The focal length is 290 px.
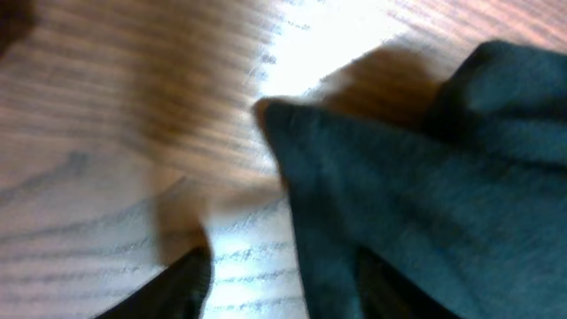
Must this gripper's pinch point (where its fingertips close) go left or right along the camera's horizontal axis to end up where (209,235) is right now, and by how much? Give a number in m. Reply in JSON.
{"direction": "left", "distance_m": 0.024}

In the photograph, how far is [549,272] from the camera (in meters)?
0.101

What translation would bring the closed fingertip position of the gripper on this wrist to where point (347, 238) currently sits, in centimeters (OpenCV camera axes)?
(2.2, -0.7, 0.1)

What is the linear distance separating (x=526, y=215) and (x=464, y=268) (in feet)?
0.088

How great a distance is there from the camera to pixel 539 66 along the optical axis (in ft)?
0.293

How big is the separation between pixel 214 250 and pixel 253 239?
0.014 meters

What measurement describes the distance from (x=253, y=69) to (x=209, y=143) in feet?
0.083

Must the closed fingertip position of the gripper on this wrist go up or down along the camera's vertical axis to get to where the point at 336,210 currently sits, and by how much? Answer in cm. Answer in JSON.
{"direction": "up", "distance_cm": 1.7}

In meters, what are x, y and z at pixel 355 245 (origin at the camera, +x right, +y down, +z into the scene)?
(0.024, 0.029, 0.096)

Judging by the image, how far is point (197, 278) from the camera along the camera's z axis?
8.3cm

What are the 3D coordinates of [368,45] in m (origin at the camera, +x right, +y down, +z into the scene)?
(0.025, -0.035, 0.088)

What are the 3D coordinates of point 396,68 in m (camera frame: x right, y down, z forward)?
(0.036, -0.029, 0.092)

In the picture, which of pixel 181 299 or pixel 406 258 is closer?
pixel 181 299

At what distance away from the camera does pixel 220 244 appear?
0.320 feet

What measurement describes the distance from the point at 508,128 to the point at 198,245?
10.7cm

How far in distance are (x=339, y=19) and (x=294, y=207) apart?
6.0cm

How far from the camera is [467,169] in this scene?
9.1cm

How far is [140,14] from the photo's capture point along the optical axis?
74 mm

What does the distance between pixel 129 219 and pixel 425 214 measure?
9.5 cm

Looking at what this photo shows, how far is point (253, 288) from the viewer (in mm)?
106

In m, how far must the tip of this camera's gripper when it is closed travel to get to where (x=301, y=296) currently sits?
0.026

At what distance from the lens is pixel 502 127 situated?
0.297ft

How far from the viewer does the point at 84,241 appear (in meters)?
0.088

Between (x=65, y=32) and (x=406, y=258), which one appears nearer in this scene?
(x=65, y=32)

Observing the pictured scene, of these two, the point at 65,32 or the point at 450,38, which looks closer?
the point at 65,32
